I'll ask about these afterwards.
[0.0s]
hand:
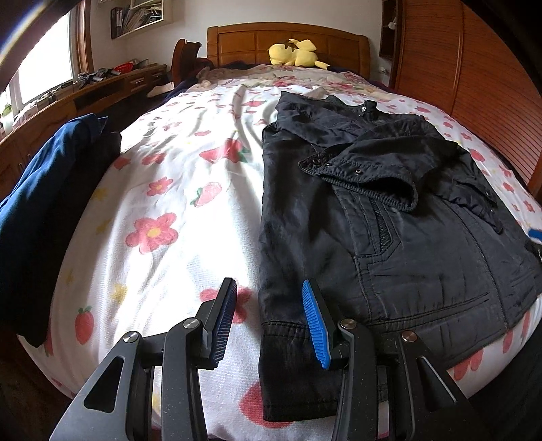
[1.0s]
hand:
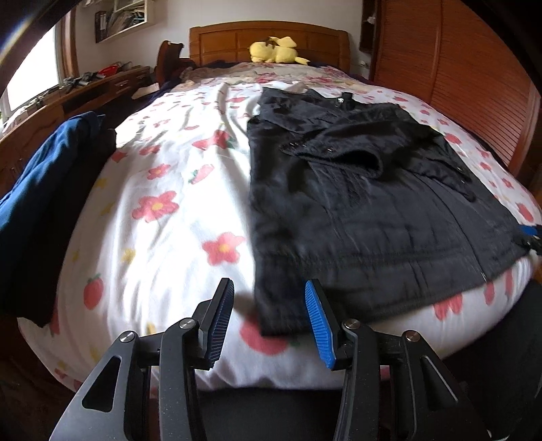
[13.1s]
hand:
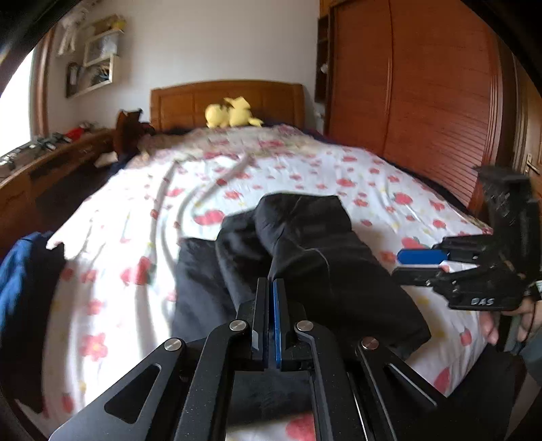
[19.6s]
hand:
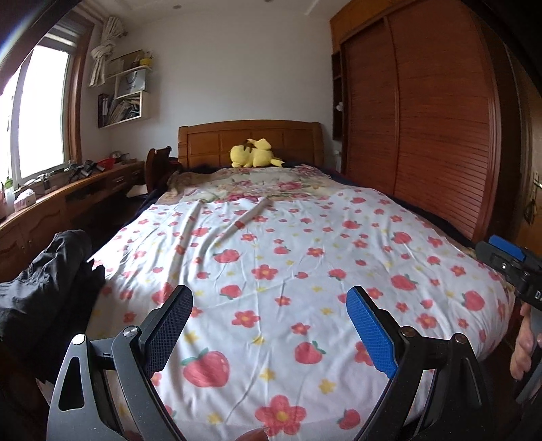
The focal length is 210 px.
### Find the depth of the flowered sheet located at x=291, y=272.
In this image, the depth of the flowered sheet located at x=291, y=272 is roughly 29.9 cm.

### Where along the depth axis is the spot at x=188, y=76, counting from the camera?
The spot at x=188, y=76 appears at a camera distance of 149.9 cm.

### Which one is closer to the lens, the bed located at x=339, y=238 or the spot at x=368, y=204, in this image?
Measured from the camera, the closer of the bed located at x=339, y=238 and the spot at x=368, y=204 is the bed located at x=339, y=238.

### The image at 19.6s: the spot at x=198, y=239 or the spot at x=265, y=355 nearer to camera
Between the spot at x=198, y=239 and the spot at x=265, y=355, the one closer to the camera is the spot at x=265, y=355.

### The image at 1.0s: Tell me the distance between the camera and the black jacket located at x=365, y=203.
From the lens, the black jacket located at x=365, y=203 is about 18.0 cm away.

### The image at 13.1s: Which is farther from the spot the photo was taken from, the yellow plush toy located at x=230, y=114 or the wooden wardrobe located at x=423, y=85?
Depth comparison of the yellow plush toy located at x=230, y=114 and the wooden wardrobe located at x=423, y=85: the farther is the yellow plush toy.

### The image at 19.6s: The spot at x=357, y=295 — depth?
The spot at x=357, y=295 appears at a camera distance of 10.1 cm.

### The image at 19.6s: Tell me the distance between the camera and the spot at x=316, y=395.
The camera depth at the spot at x=316, y=395 is 13.3 cm.

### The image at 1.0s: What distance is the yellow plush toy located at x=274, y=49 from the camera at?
The camera is separated from the yellow plush toy located at x=274, y=49 by 123.2 cm.

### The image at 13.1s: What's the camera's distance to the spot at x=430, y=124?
In camera coordinates, the spot at x=430, y=124 has a depth of 73.8 cm.

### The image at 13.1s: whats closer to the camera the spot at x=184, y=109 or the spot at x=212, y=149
In the depth comparison of the spot at x=184, y=109 and the spot at x=212, y=149, the closer one is the spot at x=212, y=149.

